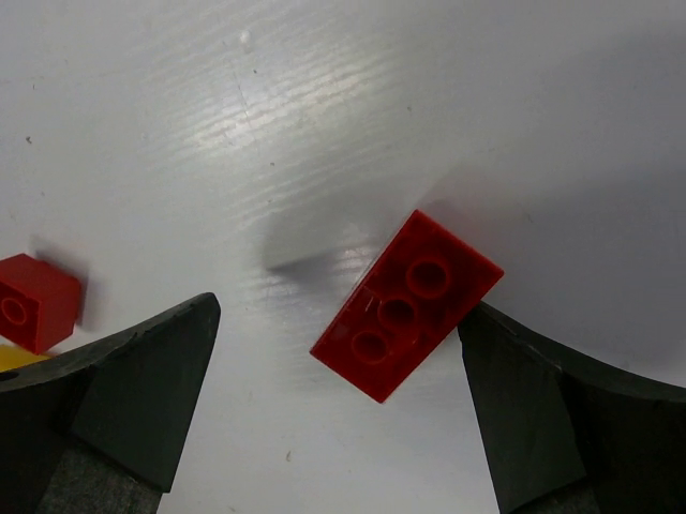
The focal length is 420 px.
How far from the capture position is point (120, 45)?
0.15 m

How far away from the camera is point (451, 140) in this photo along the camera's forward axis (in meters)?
0.13

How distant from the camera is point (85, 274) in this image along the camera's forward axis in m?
0.19

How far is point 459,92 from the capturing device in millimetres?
127

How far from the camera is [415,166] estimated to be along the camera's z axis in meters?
0.14

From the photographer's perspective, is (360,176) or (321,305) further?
(321,305)

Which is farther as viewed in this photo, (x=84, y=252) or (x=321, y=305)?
(x=84, y=252)

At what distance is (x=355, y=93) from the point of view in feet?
0.44

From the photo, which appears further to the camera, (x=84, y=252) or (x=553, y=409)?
(x=84, y=252)

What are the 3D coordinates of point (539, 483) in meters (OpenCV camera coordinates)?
(0.038, 0.046, 0.084)

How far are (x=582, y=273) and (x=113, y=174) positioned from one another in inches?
7.04

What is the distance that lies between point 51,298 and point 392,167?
154mm

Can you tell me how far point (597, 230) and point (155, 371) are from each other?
133 mm

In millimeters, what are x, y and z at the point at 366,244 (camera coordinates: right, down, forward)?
(5, -4, 152)

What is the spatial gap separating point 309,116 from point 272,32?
0.093 feet

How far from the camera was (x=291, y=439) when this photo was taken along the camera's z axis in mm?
194

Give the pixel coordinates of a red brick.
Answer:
(407, 305)

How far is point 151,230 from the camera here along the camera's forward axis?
17.3cm
